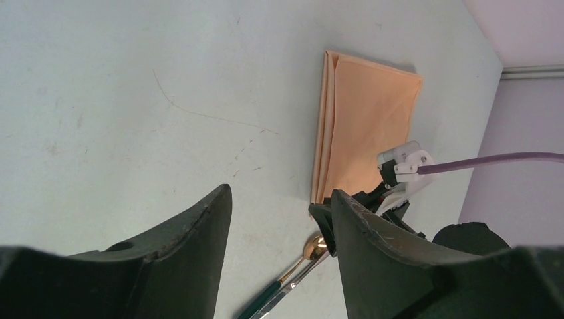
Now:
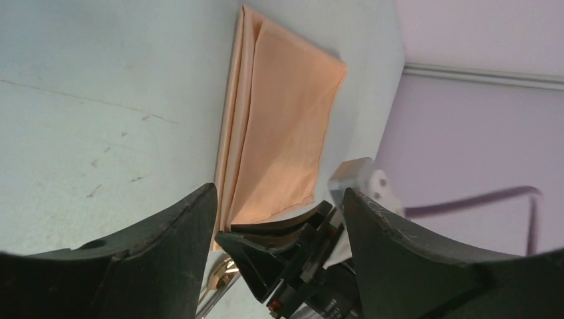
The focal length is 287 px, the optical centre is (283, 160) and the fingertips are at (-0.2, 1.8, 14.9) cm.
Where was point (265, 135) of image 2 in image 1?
[349, 137]
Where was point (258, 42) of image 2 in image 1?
[337, 69]
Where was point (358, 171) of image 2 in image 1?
[394, 149]
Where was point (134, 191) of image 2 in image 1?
[256, 176]
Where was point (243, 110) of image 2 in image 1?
[329, 119]
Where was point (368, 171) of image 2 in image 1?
[410, 149]
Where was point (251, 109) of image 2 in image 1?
[335, 118]
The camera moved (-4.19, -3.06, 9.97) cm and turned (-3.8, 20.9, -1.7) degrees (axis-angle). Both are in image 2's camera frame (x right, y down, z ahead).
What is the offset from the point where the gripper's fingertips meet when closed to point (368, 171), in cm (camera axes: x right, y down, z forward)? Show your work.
Same point in image 1: (410, 149)
Lens distortion: small
Without the rotation = (410, 149) rotated by (3.8, -20.9, 1.7) degrees = (299, 133)
Shift in x = 299 − 368 = -69 px
Pixels from centre = 299 − 283 = 16 px
Depth = (focal length × move right − pixels from centre × move ahead) ÷ shift = (287 × (-4.19) − 16 × 9.97) ÷ (-69) = (-1202.53 − 159.52) ÷ (-69) = -1362.05 ÷ (-69) = 19.7 cm
Right of the camera = (x − centre x) × depth ÷ focal length = (368 − 283) × 19.7 ÷ 287 = 5.8 cm
Down from the camera = (y − centre y) × depth ÷ focal length = (171 − 160) × 19.7 ÷ 287 = 0.8 cm
From the fingertips = (right, down, depth) − fingertips = (5.8, 0.8, 19.7) − (-0.2, 1.8, 14.9) = (6.0, -1.0, 4.8) cm
Between the fingers? no
